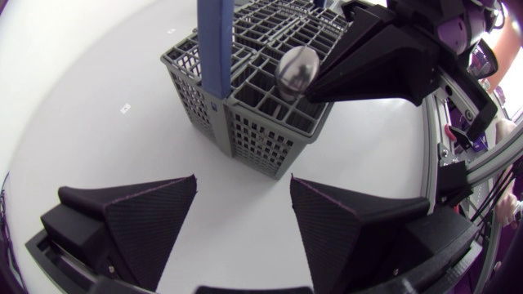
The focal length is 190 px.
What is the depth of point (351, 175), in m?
0.223
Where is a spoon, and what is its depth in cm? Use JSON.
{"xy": [297, 69], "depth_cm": 10.7}
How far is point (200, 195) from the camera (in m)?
0.204
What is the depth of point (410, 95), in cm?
8.4
